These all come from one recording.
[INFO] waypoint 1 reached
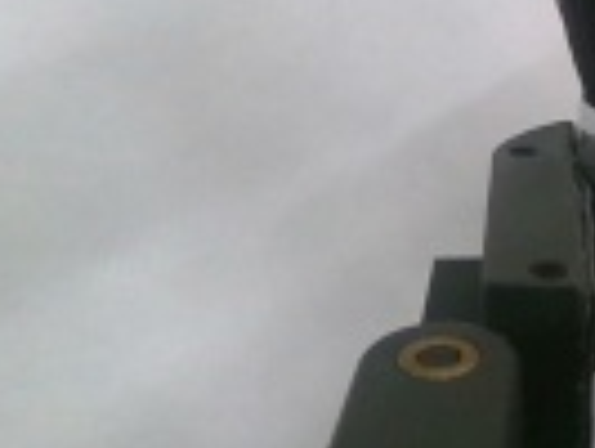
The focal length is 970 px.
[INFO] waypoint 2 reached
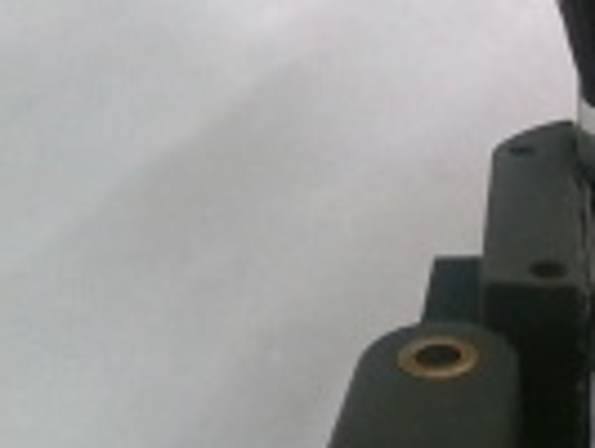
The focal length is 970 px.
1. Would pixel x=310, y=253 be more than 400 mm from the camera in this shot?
No
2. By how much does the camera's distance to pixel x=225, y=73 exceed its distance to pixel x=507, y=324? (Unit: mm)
130 mm
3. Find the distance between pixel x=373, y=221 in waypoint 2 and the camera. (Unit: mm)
212 mm
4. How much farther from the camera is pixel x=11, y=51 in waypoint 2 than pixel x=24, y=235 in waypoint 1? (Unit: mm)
25 mm
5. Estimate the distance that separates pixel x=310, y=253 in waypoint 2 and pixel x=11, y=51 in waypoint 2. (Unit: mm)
64 mm
